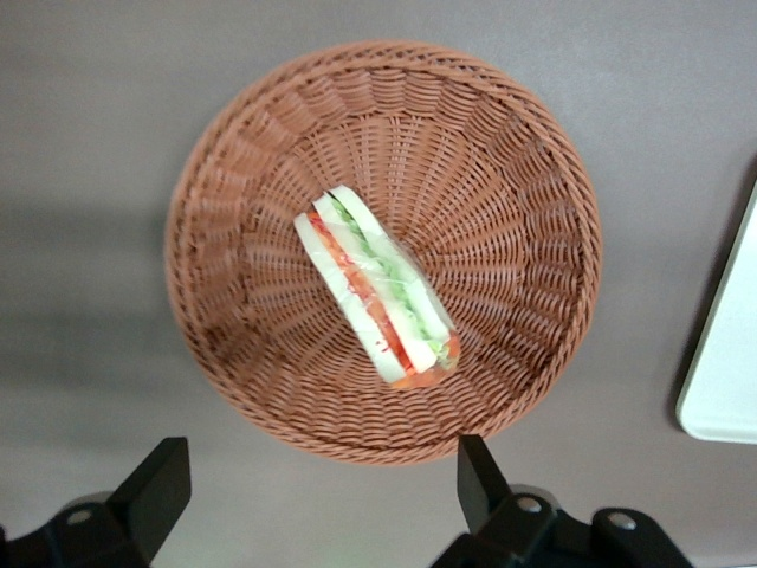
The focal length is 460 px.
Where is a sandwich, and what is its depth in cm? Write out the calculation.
Location: (376, 288)
Endpoints: (342, 310), (415, 266)
Apparent span = sqrt((415 - 342)^2 + (310 - 266)^2) = 85 px
Real span: about 5.0 cm
Depth = focal length * real span / apparent span = 460 * 5.0 / 85 = 27.1 cm
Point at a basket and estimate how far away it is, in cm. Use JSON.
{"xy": [238, 343], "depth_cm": 34.3}
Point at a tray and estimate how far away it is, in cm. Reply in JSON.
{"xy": [724, 379], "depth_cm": 40.3}
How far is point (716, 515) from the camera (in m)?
0.455
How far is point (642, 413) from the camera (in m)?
0.415
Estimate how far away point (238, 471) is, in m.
0.418
